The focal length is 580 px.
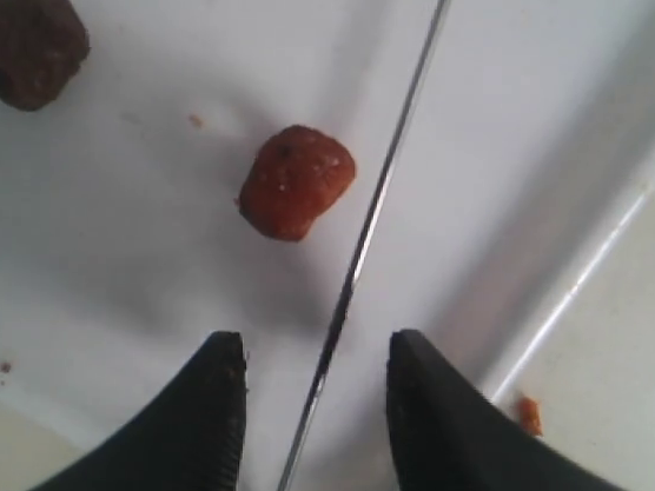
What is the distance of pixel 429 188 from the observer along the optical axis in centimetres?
13.3

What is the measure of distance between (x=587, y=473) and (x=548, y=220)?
0.071 m

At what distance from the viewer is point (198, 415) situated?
3.35 inches

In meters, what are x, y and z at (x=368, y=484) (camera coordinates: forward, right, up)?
(0.143, 0.010, -0.057)

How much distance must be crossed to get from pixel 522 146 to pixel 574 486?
0.268 ft

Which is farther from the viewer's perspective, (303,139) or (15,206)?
(15,206)

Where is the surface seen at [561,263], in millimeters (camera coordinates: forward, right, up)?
(130, 51, -4)

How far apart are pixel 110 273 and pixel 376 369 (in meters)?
0.066

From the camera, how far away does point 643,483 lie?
14.9cm

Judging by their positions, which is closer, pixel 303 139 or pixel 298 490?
pixel 303 139

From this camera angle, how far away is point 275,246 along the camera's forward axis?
0.442 feet

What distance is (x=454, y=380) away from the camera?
0.315 feet

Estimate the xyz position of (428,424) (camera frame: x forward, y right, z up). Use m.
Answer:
(0.090, 0.015, -0.027)

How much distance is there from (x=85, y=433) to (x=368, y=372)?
0.067 m

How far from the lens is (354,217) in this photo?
0.439ft

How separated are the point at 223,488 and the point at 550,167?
95 mm

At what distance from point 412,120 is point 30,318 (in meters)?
0.100

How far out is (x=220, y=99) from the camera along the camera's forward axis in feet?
0.421

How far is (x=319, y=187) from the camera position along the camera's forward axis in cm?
11.1

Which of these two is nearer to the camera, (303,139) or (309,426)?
(303,139)

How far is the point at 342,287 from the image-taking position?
137 mm
